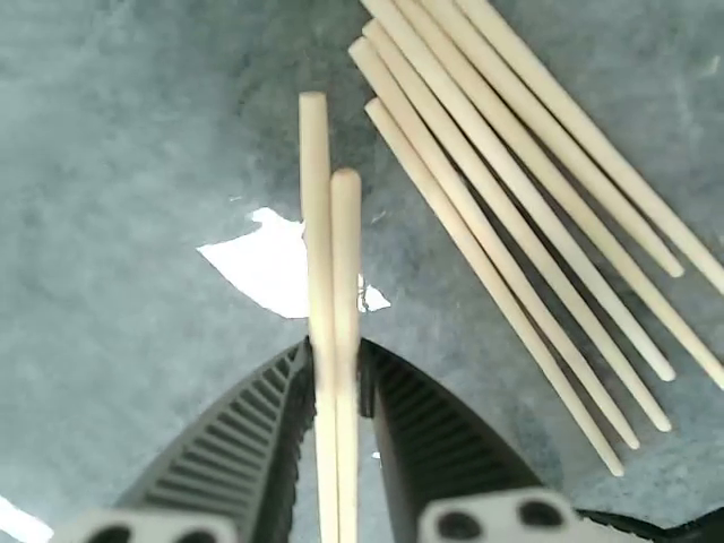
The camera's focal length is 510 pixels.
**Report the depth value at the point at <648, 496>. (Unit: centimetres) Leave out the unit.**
23.8

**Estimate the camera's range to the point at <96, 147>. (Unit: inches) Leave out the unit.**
5.3

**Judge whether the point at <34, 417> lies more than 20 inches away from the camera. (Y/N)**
N

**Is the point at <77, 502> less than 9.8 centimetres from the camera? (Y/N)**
N

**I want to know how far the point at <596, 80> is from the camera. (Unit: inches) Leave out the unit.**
5.5

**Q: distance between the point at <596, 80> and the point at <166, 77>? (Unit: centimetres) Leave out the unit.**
11.3

